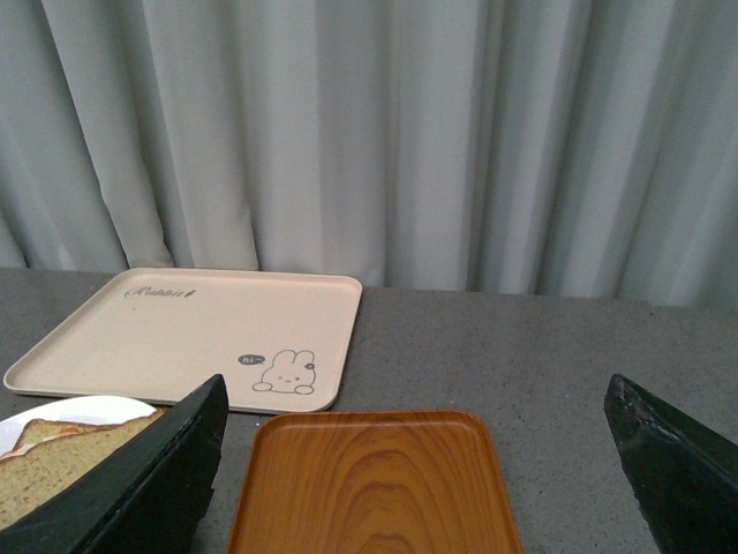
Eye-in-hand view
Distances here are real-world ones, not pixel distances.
What is the distance between the spot at x=5, y=229 and the spot at x=287, y=66, measured point to point? Roughly is fine.
Answer: Roughly 22 inches
How far back from the lens is the spot at x=57, y=64? Roughly is fine.
Answer: Roughly 23 inches
What's the camera's distance to the spot at x=163, y=338? Roughly is fine.
Answer: Roughly 23 inches
How far away from the viewer does the spot at x=542, y=253 sit? Roughly is fine.
Answer: Roughly 27 inches
How far back from the lens is the spot at x=491, y=296? Roughly is fine.
Answer: Roughly 27 inches
How far is the spot at x=287, y=66 from where the picture was taken? Roughly is fine.
Answer: Roughly 21 inches
What distance separates the spot at x=5, y=229 from the camera? Roughly is fine.
Answer: Roughly 29 inches
How far is the spot at x=57, y=64 away from the spot at x=542, y=253? Roughly is fine.
Answer: Roughly 28 inches
